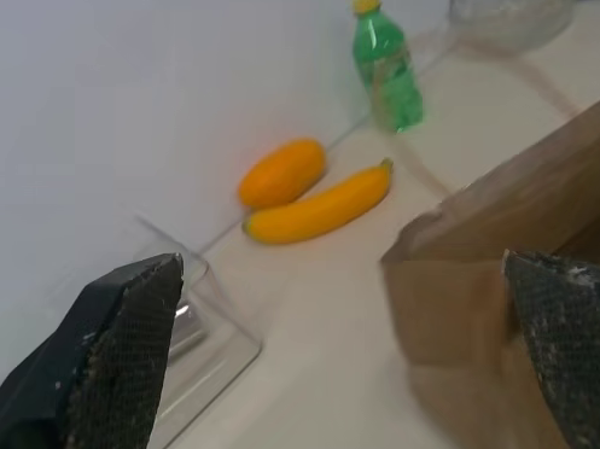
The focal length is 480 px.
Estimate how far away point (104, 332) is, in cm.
6.7
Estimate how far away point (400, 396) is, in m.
0.314
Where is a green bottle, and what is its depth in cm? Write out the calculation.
Location: (380, 50)
Edges: (358, 68), (410, 53)
Size in the image = √((410 - 358)² + (68 - 53)²) = 54 px
Physical size ≈ 6.2 cm
Distance from the camera = focal length × physical size / size in the image = 480 × 6.2 / 54 = 55.1 cm
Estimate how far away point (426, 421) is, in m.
0.293
